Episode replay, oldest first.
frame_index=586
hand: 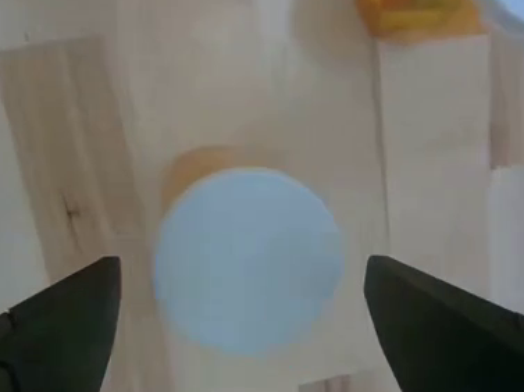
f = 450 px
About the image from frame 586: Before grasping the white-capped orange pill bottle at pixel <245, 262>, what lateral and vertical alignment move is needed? Aligning the claw with the white-capped orange pill bottle at pixel <245, 262> in the end effector's frame takes 1 millimeter left and 5 millimeters up.
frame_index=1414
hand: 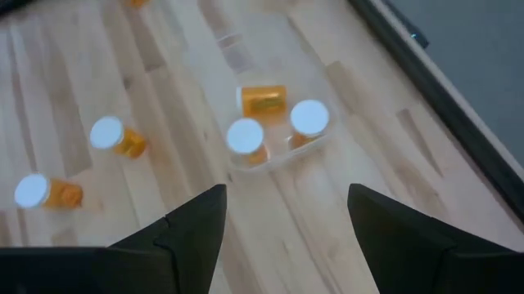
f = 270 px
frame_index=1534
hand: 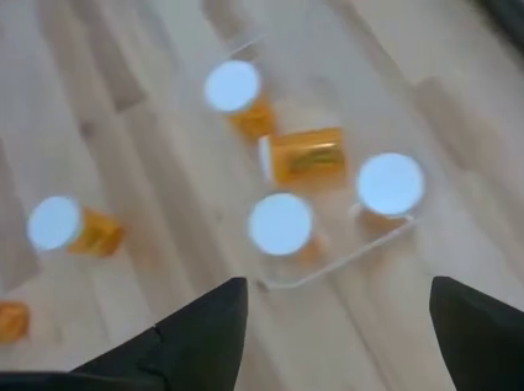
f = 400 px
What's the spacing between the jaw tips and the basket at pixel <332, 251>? From the fingertips, the distance to the basket at pixel <332, 251> comes to 234 millimeters.
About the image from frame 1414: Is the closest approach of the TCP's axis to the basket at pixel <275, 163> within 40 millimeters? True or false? False
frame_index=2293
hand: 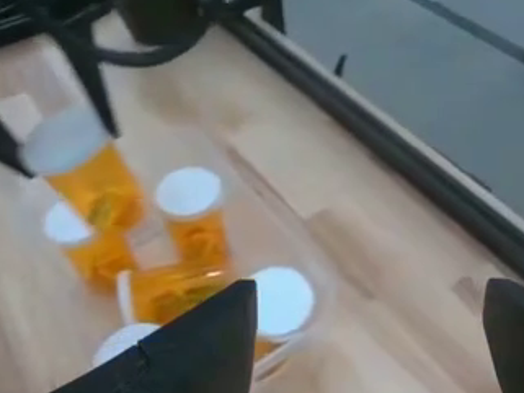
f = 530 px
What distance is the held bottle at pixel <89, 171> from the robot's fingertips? From the fingertips, the distance to the held bottle at pixel <89, 171> comes to 217 millimeters.
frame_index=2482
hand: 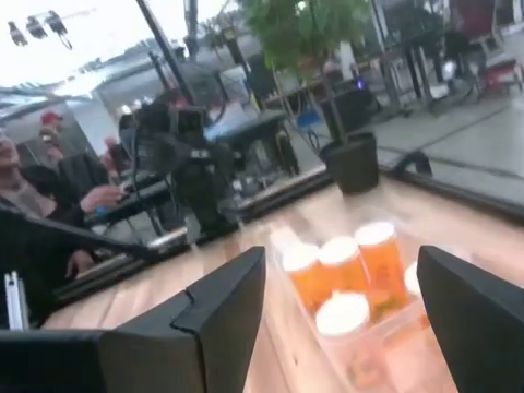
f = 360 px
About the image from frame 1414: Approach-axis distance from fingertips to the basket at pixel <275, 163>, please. The approach-axis offset between the TCP and the basket at pixel <275, 163> is 251 millimeters.
